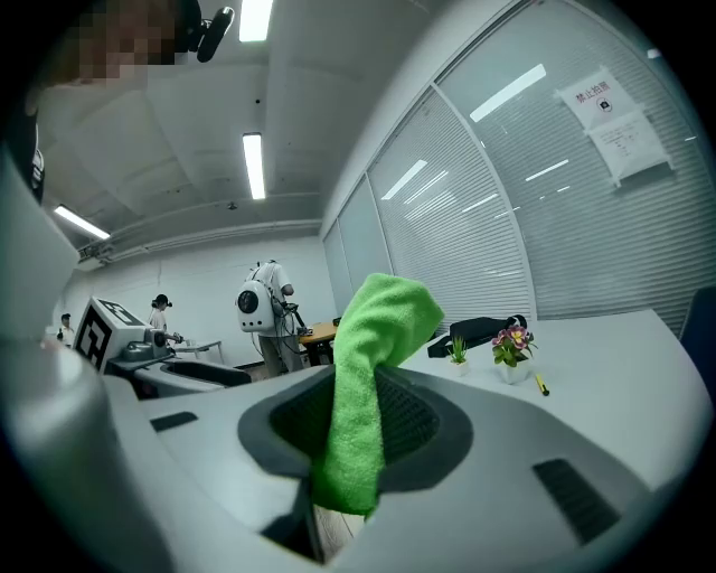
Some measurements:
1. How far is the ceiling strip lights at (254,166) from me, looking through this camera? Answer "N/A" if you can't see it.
5.4 feet
